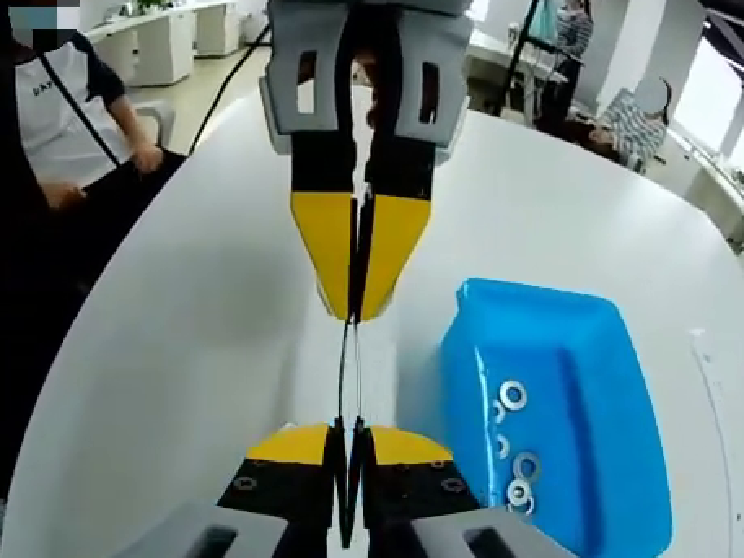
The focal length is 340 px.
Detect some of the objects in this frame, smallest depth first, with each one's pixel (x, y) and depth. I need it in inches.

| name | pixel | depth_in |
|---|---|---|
| metal washer | [520, 492] | 5.6 |
| metal washer | [513, 396] | 7.3 |
| white desk | [489, 57] | 61.0 |

